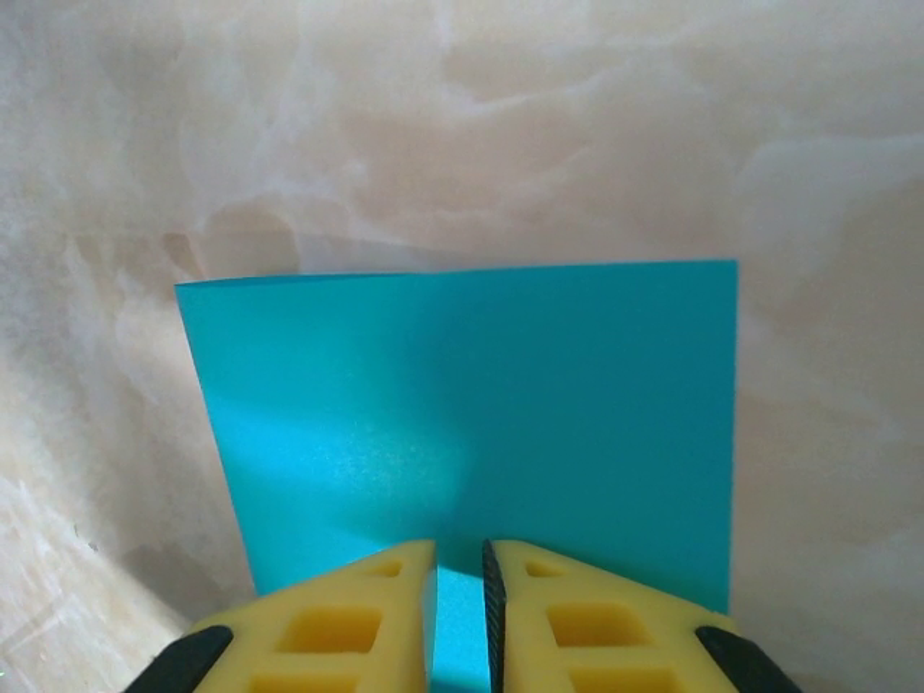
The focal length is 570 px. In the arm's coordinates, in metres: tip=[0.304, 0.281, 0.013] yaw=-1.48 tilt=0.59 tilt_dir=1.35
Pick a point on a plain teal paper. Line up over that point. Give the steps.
Plain teal paper: pixel (543, 404)
Going straight down, the gripper lands at: (468, 564)
Error right in the picture ≈ 0.013 m
Error up in the picture ≈ 0.031 m
Picture right, in the arm's axes = (cos(yaw), sin(yaw)) = (cos(-1.48), sin(-1.48)) = (0.091, -0.996)
Picture up, in the arm's axes = (-sin(yaw), cos(yaw)) = (0.996, 0.091)
Move = error right * picture right + error up * picture up = 0.013 * (0.091, -0.996) + 0.031 * (0.996, 0.091) = (0.032, -0.010) m
Goal = tip + move = (0.304, 0.281) + (0.032, -0.010) = (0.336, 0.271) m
Distance to move = sqrt(0.032^2 + (-0.010)^2) = 0.034 m
Lined up to begin with (within 0.02 m)? 0.034 >= 0.02, so no
